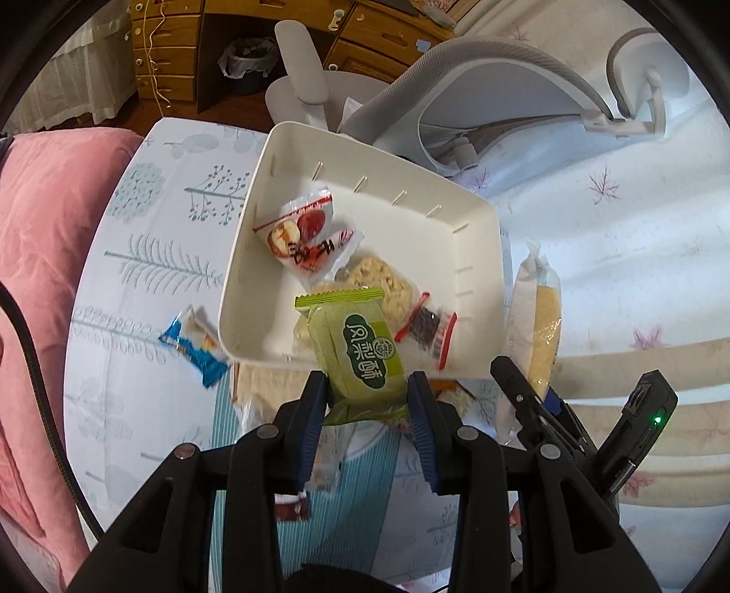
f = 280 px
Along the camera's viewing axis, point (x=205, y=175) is 288 mm out.
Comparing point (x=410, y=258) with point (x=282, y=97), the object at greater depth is point (x=282, y=97).
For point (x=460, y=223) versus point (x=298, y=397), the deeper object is point (x=460, y=223).
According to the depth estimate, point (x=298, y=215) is 272 mm from the camera.
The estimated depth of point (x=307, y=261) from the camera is 278 mm.
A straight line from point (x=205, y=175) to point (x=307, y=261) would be 189 mm long.
